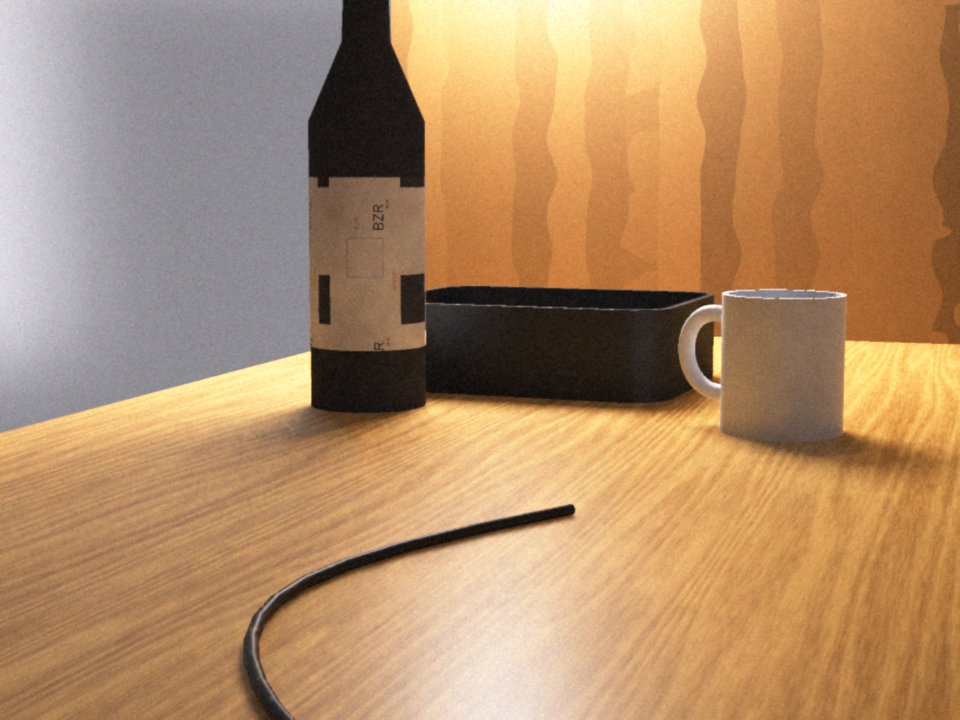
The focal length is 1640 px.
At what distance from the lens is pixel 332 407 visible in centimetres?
105.9

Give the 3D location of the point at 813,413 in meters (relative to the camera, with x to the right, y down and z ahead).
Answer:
(0.192, 0.031, 0.945)

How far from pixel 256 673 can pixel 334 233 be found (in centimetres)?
57.8

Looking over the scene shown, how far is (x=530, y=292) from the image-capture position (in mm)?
1301

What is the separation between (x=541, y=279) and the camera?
1578 millimetres

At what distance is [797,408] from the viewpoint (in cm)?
94.3

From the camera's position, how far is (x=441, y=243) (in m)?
1.60

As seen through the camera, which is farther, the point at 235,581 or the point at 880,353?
the point at 880,353

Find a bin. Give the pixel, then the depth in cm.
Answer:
(562, 342), 111.0 cm

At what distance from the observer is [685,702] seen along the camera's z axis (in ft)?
1.58

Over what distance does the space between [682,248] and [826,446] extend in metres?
0.62

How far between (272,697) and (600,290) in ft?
2.75

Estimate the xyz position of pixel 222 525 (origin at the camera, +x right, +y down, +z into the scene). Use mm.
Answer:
(-113, 73, 722)

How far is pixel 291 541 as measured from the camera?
0.69 meters

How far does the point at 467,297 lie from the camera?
51.80 inches

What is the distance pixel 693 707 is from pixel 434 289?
32.34 inches

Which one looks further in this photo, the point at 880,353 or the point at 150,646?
the point at 880,353
